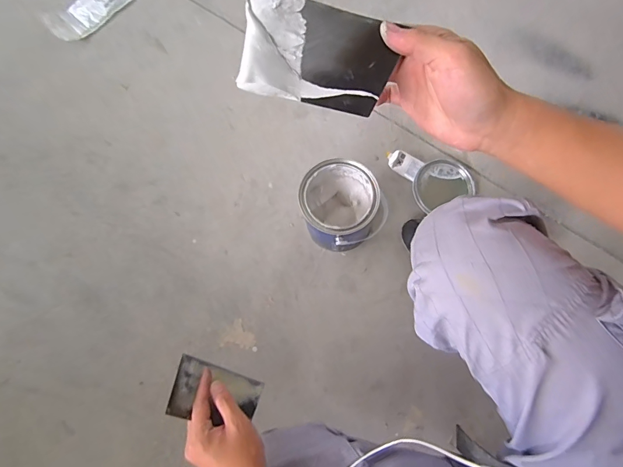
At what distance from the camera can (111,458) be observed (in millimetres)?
729

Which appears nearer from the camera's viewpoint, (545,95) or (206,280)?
(206,280)

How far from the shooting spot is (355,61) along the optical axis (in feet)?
0.955

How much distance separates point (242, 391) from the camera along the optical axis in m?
0.535

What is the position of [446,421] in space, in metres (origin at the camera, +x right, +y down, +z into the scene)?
(0.256, 0.352, 0.696)

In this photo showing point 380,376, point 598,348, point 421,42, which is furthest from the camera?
point 380,376

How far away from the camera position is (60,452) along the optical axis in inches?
28.59

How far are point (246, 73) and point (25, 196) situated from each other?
2.610 feet

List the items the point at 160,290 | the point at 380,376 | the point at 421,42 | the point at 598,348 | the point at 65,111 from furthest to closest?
the point at 65,111 > the point at 160,290 > the point at 380,376 > the point at 598,348 > the point at 421,42

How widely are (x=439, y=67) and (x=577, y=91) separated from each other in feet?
2.870

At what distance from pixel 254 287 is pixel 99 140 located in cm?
49.3

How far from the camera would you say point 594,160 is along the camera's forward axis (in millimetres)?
285

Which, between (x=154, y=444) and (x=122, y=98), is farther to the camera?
(x=122, y=98)

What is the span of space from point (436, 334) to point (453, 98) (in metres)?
0.229

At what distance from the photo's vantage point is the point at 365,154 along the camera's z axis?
2.815 feet

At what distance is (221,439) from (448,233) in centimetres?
34.9

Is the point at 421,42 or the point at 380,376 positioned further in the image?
the point at 380,376

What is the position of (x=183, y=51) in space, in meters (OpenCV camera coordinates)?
(-0.324, -0.467, 0.953)

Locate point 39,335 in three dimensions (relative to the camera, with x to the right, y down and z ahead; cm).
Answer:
(-53.9, 20.2, 78.8)

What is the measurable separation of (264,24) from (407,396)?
683 mm

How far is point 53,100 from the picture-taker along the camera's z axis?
90.8cm

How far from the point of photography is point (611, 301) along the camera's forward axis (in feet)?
1.007

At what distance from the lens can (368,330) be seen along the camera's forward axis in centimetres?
75.1
